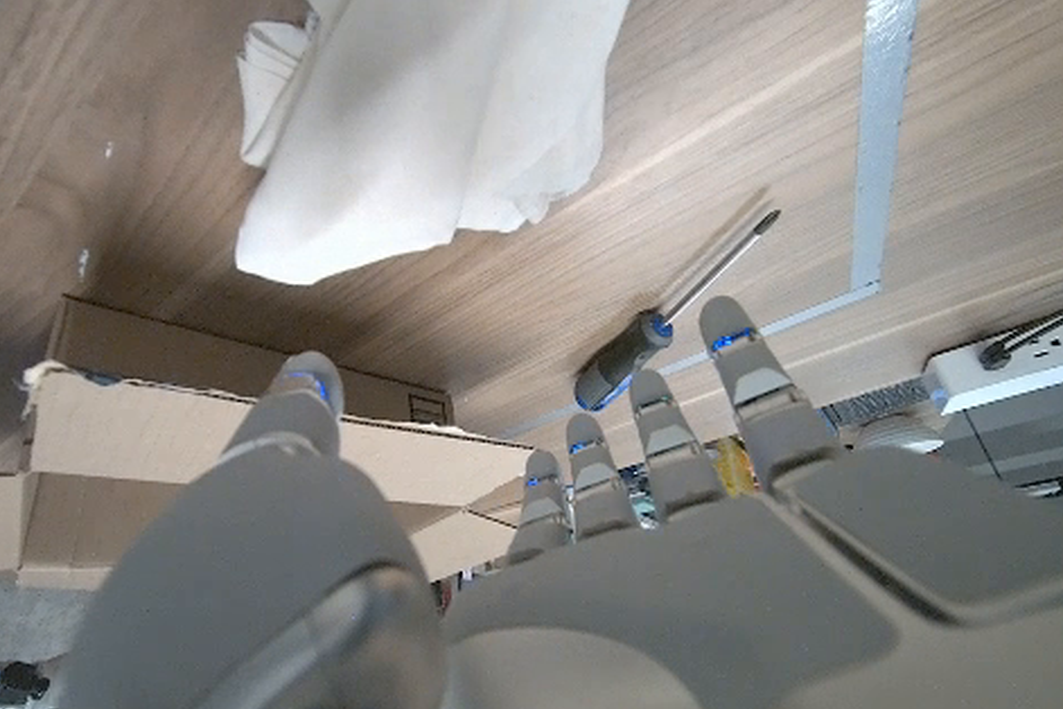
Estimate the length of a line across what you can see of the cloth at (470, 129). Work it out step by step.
Physical size ~ 14.4 cm
Opposite edges: (244, 129), (601, 129)
Size in the image = 601 - 244 = 357 px
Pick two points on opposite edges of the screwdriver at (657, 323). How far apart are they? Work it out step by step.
Physical size ~ 19.4 cm
Opposite edges: (578, 403), (768, 213)
Size in the image = sqrt((768 - 578)**2 + (403 - 213)**2) = 269 px
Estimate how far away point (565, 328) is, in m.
0.39
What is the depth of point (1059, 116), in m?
0.27
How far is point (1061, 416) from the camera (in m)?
1.69
